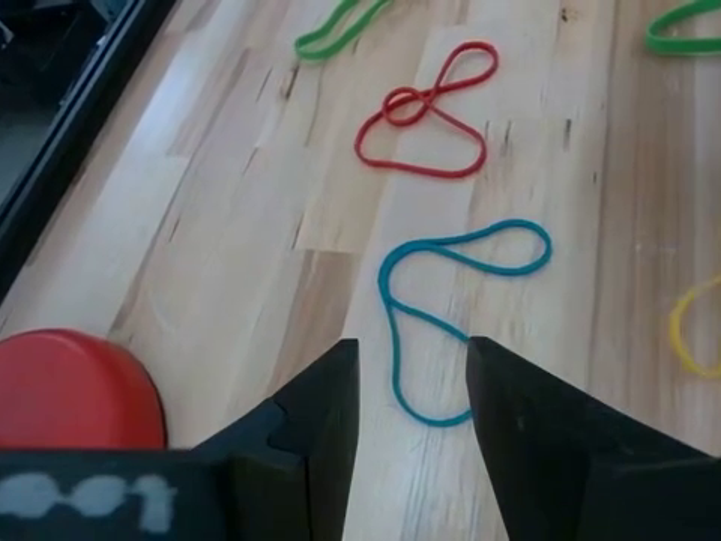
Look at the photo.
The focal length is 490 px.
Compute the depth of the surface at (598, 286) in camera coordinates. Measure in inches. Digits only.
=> 7.2
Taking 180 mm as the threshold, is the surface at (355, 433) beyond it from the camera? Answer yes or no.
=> no
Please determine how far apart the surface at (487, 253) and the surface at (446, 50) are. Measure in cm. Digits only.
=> 13.1
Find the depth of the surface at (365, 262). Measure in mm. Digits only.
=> 224
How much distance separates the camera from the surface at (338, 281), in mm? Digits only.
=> 224
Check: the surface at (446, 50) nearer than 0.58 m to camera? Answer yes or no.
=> yes
